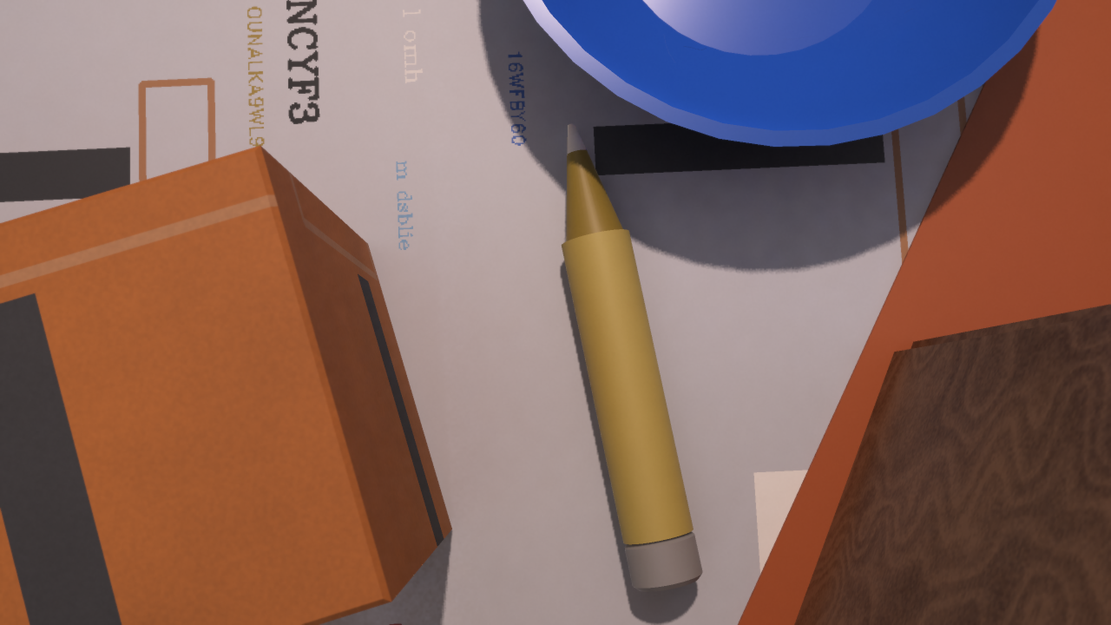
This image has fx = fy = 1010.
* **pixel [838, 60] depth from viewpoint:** 212 mm
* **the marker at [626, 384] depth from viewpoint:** 199 mm
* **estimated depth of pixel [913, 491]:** 173 mm
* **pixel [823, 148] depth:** 219 mm
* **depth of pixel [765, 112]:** 200 mm
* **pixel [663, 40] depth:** 214 mm
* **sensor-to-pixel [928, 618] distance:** 148 mm
